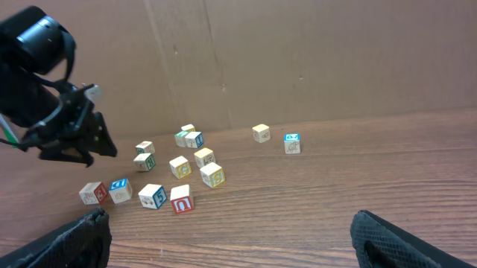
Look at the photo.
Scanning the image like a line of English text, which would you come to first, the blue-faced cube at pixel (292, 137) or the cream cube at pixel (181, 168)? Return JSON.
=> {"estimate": "the cream cube"}
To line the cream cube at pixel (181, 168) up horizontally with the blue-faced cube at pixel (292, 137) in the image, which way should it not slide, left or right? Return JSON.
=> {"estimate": "left"}
